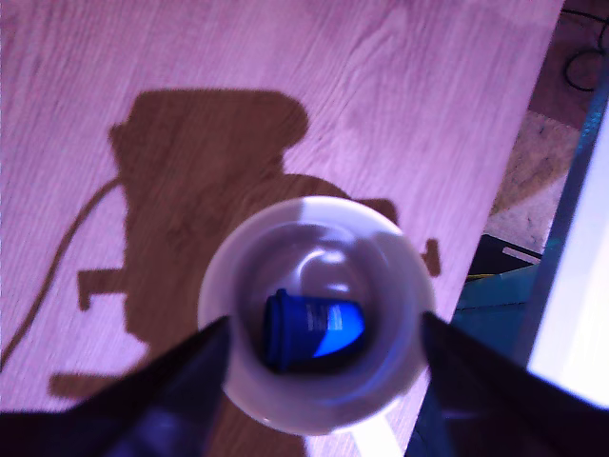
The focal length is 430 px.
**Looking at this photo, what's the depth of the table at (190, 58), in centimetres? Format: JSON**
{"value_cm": 23.8}

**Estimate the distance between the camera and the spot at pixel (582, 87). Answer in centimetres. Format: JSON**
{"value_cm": 112.6}

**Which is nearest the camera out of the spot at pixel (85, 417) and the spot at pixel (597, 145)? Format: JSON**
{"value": "spot at pixel (85, 417)"}

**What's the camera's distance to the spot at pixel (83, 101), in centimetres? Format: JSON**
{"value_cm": 23.2}

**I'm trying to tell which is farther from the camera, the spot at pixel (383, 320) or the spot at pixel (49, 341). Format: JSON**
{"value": "spot at pixel (49, 341)"}

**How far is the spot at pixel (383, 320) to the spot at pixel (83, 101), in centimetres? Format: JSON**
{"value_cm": 19.2}

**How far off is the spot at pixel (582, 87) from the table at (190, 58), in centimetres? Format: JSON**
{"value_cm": 121.8}

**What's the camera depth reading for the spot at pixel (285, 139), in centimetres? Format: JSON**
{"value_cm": 23.5}

